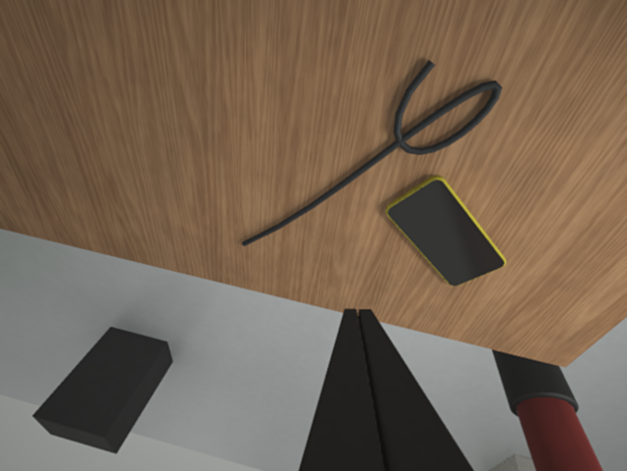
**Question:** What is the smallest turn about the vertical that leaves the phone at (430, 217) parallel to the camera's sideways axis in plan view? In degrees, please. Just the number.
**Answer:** 46

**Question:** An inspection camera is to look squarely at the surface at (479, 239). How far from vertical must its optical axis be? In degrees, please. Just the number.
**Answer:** 1

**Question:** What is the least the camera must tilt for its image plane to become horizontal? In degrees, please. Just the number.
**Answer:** 38

